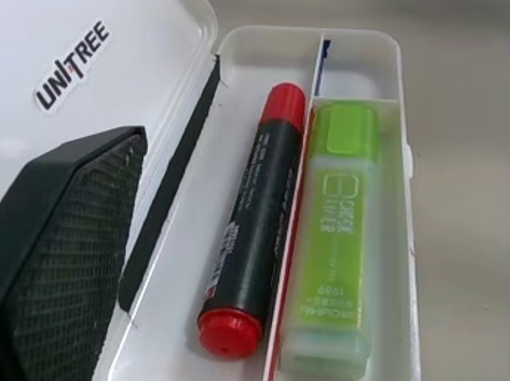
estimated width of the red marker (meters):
0.017
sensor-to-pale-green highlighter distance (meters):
0.171
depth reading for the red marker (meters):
0.172
